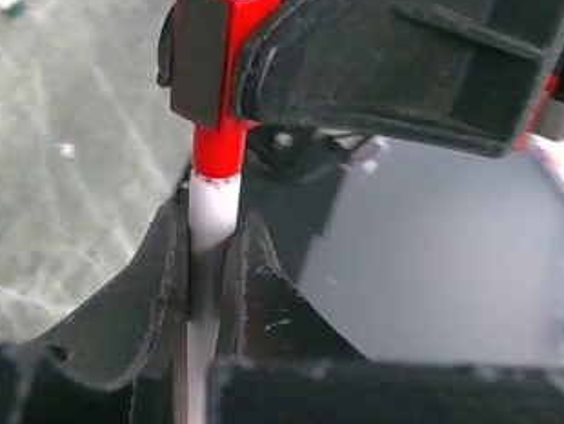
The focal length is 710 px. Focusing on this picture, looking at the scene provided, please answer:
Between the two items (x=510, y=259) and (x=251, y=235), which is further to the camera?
(x=510, y=259)

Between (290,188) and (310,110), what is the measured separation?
405 millimetres

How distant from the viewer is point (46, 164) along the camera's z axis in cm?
39.0

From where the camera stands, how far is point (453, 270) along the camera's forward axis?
0.667 m

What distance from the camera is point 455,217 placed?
0.686 metres

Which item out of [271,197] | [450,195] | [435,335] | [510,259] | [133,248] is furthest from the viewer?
[510,259]

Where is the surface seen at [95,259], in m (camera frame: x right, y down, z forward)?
(-0.106, 0.026, 0.404)

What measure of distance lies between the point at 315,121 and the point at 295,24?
19 mm

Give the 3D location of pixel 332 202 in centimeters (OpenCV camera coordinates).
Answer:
(3.8, -0.8, 55.5)

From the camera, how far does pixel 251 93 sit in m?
0.108

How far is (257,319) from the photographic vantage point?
88 millimetres

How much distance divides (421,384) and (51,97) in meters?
0.395

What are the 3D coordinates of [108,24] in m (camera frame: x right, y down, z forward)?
(-0.109, -0.117, 0.433)

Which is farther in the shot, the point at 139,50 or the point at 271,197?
the point at 271,197

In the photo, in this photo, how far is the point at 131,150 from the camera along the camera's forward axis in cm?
43.2

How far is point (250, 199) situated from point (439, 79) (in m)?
0.347

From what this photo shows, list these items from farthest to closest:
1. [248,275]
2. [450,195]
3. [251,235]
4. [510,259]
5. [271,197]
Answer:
[510,259], [450,195], [271,197], [251,235], [248,275]

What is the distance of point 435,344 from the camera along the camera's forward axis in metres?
0.625

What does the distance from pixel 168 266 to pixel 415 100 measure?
0.067 metres

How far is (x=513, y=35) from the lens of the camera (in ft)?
0.501

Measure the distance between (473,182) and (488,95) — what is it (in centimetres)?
58.3

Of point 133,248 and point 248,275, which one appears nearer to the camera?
point 248,275

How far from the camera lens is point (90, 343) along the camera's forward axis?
0.079 m
